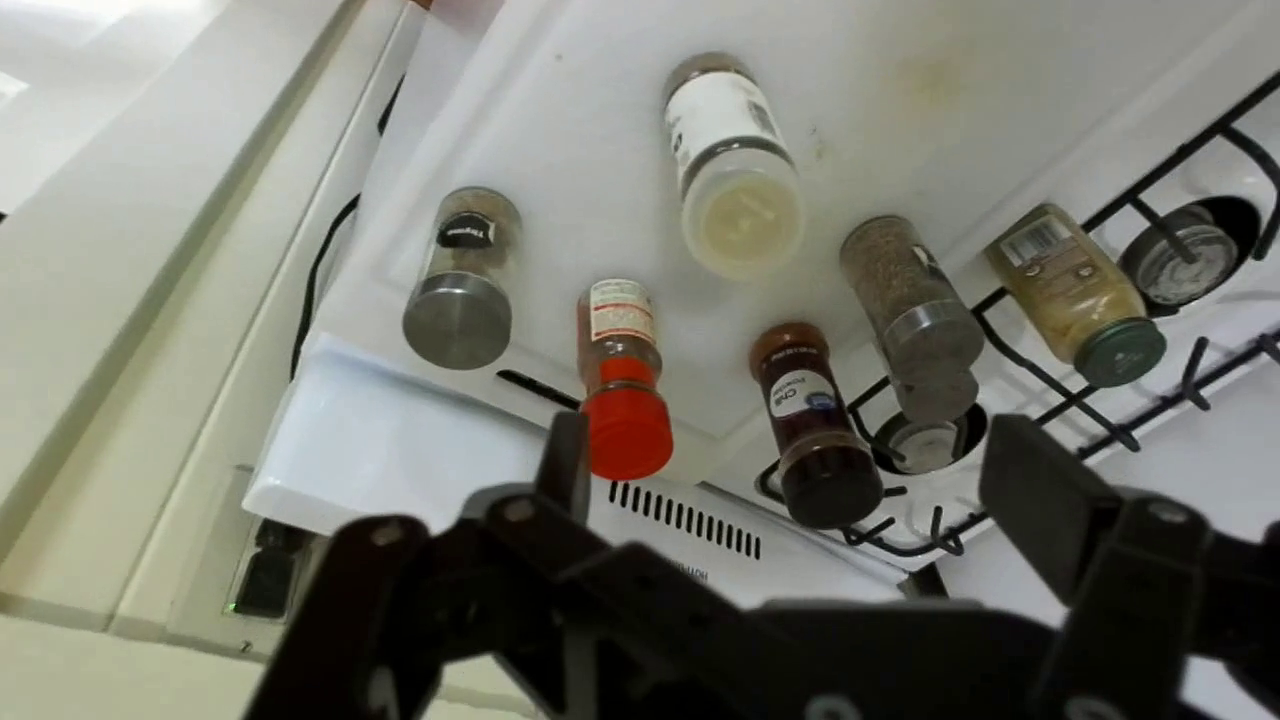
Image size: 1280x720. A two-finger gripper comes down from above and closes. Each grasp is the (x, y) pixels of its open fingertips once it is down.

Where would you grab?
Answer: [[575, 411], [689, 401]]

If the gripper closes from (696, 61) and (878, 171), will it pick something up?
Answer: No

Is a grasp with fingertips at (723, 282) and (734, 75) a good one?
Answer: Yes

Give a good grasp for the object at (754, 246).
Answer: [[652, 219], [820, 154]]

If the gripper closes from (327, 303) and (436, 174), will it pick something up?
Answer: No

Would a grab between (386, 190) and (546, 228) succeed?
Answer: No

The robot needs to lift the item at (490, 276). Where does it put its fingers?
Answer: [[386, 275], [535, 302]]

